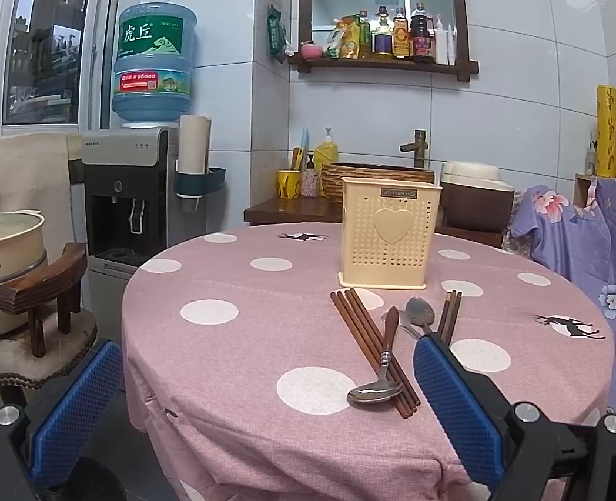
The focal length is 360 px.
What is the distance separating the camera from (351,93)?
1384 mm

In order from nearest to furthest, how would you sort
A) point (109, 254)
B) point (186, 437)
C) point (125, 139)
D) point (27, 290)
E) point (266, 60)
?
point (186, 437)
point (27, 290)
point (125, 139)
point (109, 254)
point (266, 60)

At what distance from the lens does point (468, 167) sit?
3.004ft

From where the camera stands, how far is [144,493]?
781mm

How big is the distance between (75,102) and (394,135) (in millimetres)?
1216

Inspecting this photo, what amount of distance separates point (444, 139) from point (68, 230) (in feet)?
4.694

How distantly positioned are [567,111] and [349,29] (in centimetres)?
100.0

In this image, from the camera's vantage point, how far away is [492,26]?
3.778 feet

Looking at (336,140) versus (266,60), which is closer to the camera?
(266,60)

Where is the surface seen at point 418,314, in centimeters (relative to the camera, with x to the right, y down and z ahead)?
(13.7, 7.9, 42.6)

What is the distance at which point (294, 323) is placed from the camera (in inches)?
16.37

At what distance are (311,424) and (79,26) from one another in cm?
135.9

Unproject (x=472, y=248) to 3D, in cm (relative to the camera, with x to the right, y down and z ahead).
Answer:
(38.7, -0.2, 78.5)

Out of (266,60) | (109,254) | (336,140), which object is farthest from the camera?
(336,140)

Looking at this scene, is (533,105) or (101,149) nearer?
(101,149)

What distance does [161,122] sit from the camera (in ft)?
3.260

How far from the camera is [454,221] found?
98.7cm

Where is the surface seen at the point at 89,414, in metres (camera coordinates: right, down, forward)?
(-0.060, 0.048, 0.081)

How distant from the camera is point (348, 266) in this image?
52.6 cm

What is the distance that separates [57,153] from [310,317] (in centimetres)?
96.4

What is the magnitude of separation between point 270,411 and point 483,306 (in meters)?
0.358

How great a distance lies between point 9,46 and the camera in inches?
25.03

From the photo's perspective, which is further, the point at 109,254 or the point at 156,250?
the point at 109,254
